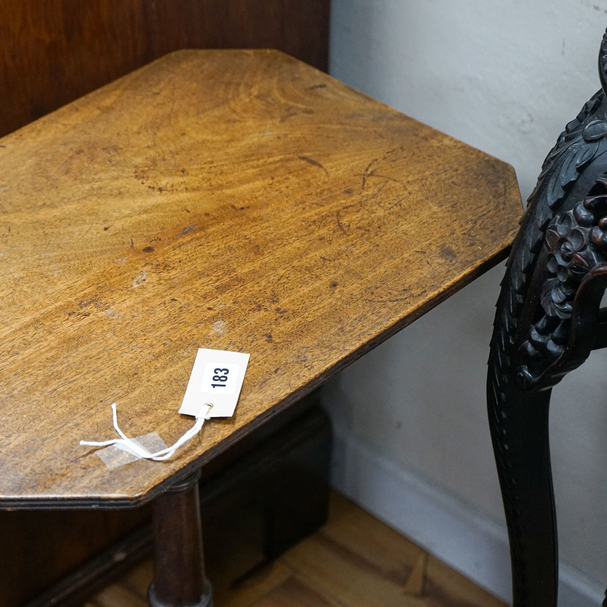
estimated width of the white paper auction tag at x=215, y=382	0.04 m
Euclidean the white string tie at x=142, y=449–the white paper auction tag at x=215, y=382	0.09 m
